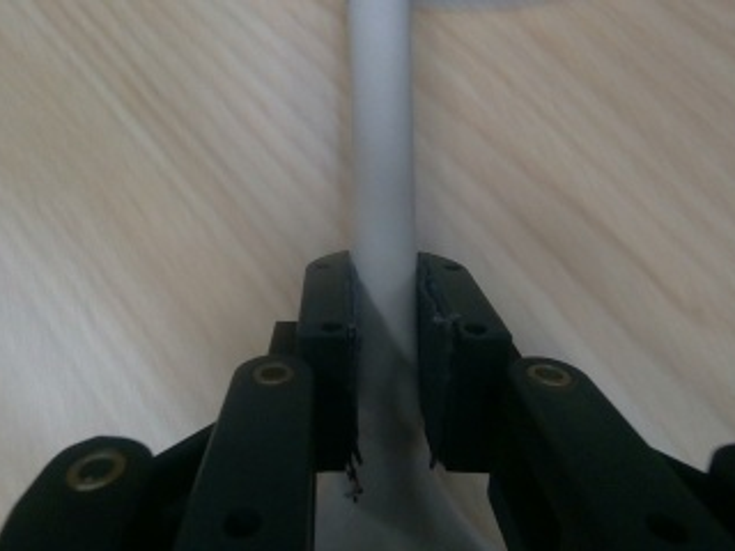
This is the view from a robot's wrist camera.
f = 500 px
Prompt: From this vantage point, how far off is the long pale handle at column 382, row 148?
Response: The camera is 9.9 centimetres from the long pale handle at column 382, row 148.

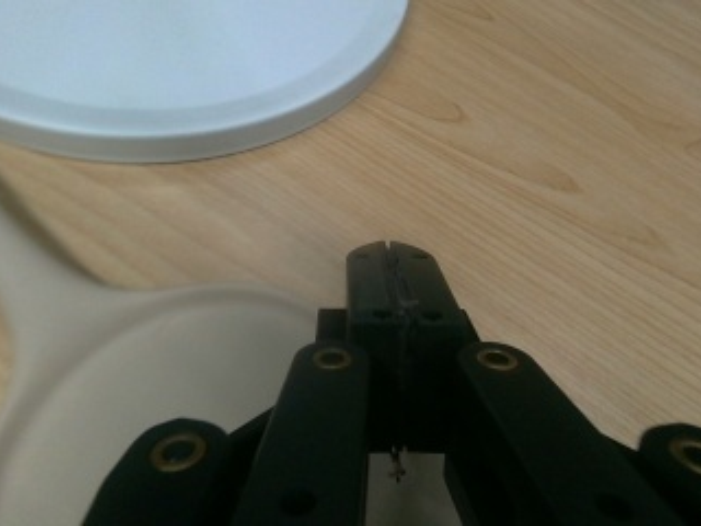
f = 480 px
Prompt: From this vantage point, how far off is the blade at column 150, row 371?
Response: The camera is 12.5 centimetres from the blade at column 150, row 371.

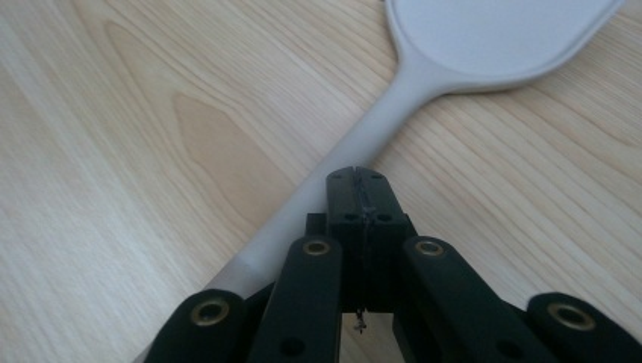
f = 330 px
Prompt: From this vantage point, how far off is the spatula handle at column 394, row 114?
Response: The camera is 13.8 centimetres from the spatula handle at column 394, row 114.

